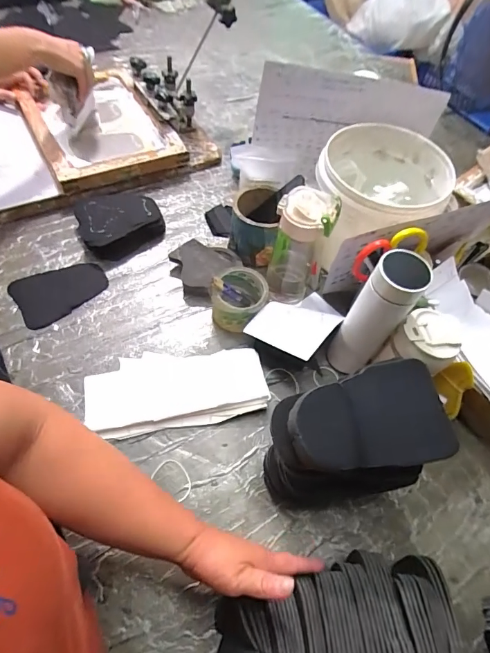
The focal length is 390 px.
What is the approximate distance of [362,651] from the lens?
1.218 feet

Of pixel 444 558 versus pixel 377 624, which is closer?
pixel 377 624

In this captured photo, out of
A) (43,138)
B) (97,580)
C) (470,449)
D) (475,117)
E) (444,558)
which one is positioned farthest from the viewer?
(475,117)

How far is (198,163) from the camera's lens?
86.3cm

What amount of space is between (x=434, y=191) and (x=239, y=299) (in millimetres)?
371

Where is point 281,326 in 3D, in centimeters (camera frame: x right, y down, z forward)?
(5.7, 0.1, 61.8)

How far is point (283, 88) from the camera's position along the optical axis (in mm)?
633

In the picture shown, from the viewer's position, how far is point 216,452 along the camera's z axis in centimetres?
55.3

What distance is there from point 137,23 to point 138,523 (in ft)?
4.231

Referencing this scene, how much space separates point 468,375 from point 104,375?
1.677ft

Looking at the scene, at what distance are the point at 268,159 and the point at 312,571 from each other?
61.4 cm

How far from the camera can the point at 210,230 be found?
30.46 inches

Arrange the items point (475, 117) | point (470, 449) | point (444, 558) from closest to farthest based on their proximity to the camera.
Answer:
point (444, 558) < point (470, 449) < point (475, 117)

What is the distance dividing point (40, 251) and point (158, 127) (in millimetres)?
374

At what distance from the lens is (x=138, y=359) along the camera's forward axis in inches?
23.87

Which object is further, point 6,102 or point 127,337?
point 6,102

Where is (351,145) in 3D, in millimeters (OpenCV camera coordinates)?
(185, -316, 684)

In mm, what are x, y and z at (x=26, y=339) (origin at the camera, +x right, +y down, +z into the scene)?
(-338, 20, 606)

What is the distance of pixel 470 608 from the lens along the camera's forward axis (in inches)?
19.10

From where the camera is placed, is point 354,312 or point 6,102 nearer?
point 354,312

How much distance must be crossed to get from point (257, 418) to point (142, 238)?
1.268 ft

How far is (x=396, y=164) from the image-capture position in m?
0.702

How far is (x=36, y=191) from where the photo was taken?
734mm
